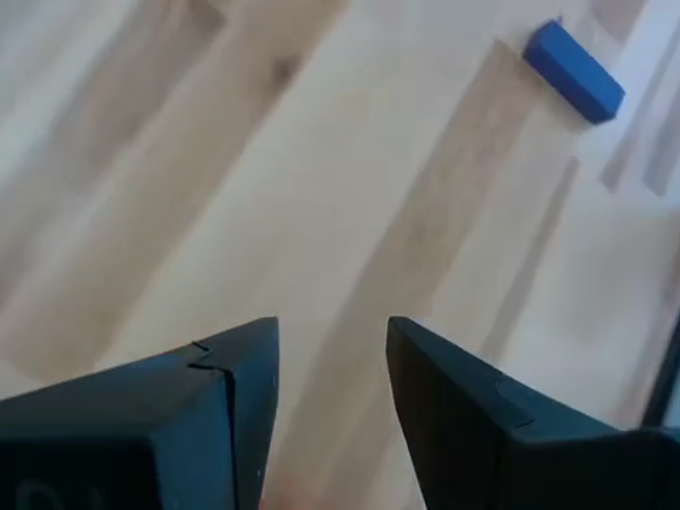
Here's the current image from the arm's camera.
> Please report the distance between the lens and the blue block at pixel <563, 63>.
11.5 inches
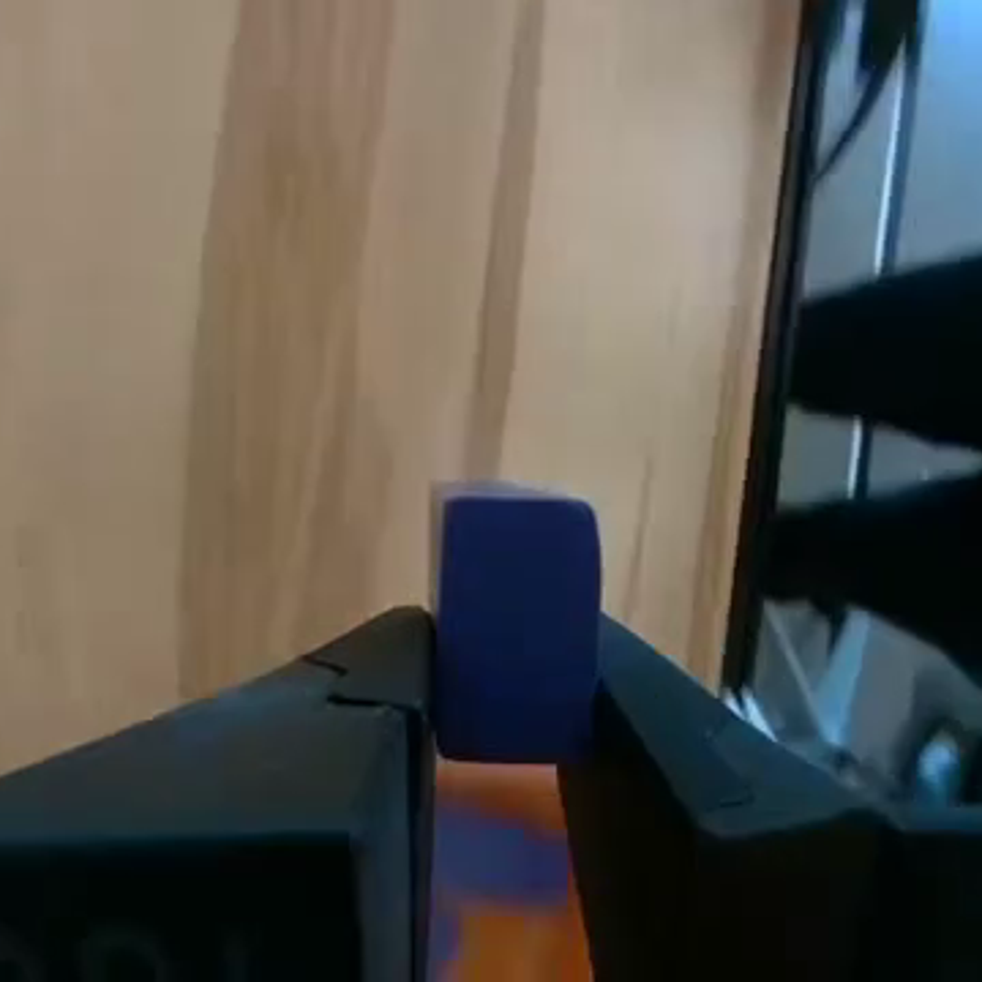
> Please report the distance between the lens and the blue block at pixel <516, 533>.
3.3 inches
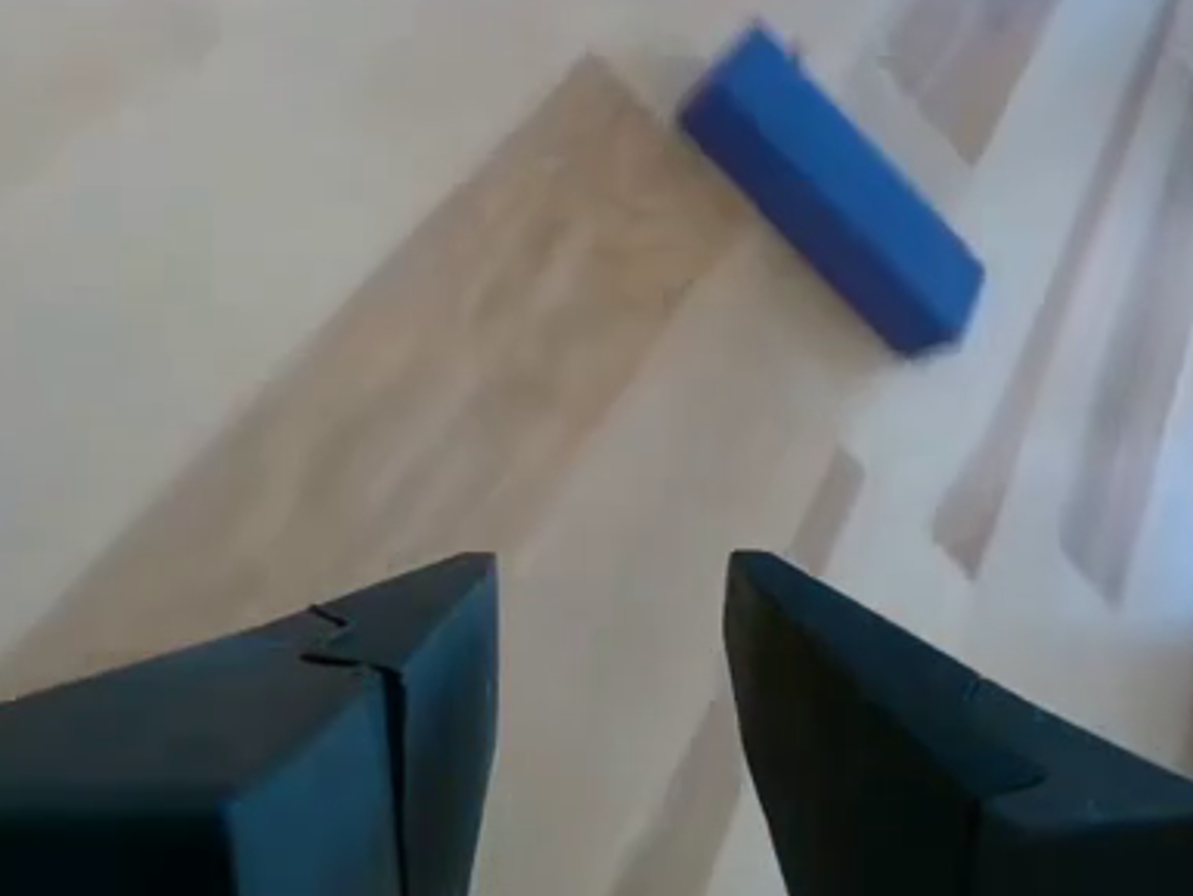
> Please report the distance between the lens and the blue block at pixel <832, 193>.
7.9 inches
